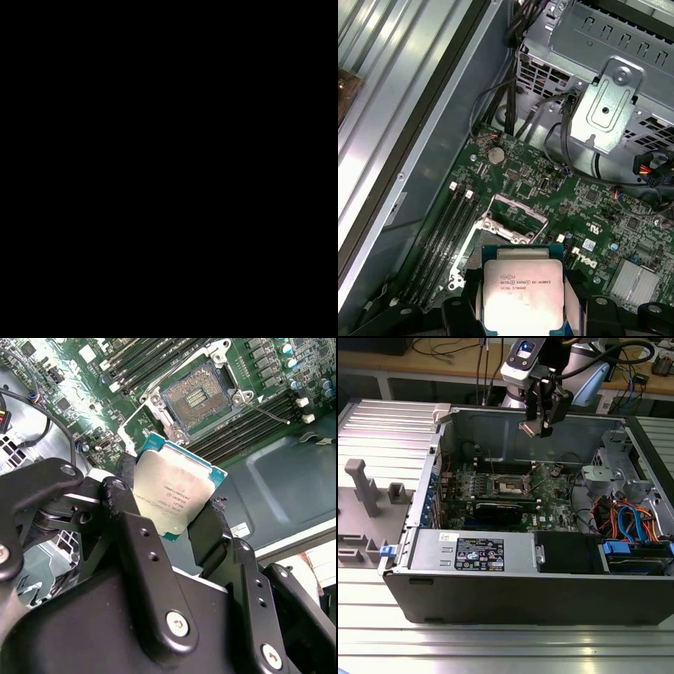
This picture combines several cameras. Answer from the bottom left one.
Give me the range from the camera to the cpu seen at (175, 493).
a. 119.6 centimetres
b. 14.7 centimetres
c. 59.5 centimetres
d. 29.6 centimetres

b

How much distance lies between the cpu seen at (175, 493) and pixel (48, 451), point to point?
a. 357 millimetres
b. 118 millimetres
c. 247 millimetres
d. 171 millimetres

c

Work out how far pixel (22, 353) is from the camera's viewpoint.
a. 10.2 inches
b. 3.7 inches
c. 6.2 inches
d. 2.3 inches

a

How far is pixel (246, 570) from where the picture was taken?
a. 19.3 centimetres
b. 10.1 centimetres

b

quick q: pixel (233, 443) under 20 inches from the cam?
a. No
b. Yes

b

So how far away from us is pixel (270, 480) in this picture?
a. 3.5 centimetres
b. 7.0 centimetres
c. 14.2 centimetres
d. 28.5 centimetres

d

